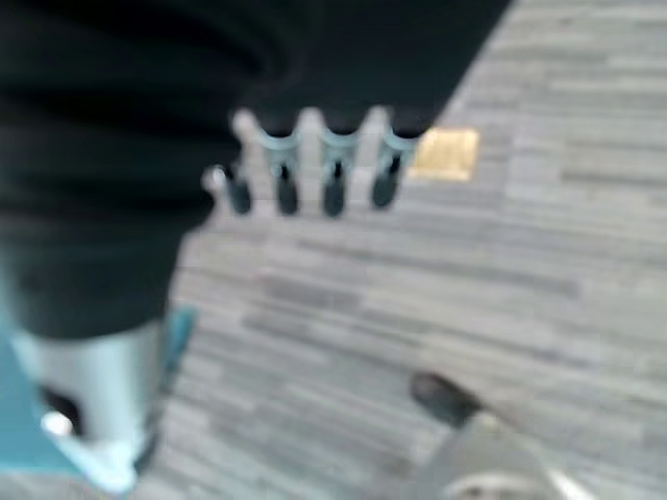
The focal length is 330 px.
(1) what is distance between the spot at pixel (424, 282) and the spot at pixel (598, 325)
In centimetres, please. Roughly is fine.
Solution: About 26 centimetres.
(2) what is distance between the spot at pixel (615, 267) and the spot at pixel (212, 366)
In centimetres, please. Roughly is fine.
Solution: About 73 centimetres.
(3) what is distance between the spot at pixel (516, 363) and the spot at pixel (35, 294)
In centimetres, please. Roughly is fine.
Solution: About 60 centimetres.
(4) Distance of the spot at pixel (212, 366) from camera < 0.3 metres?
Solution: No.
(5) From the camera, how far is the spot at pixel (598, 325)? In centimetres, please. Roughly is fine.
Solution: About 50 centimetres.
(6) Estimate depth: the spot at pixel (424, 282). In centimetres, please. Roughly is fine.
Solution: About 59 centimetres.
